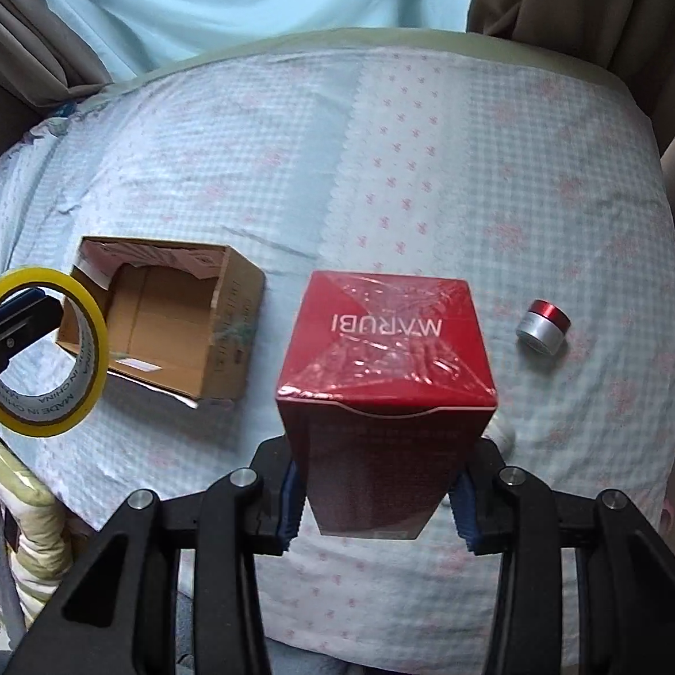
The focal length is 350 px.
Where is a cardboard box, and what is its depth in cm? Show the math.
Pixel: (388, 401)
Edges: (276, 400), (492, 412)
Span in pixels = sqrt((492 - 276)^2 + (412 - 400)^2) = 216 px
Physical span: about 4.2 cm
Depth = focal length * physical span / span in pixels = 350 * 4.2 / 216 = 6.8 cm
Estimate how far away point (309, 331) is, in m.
0.077
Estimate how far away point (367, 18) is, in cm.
63.5
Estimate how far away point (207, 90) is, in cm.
52.3
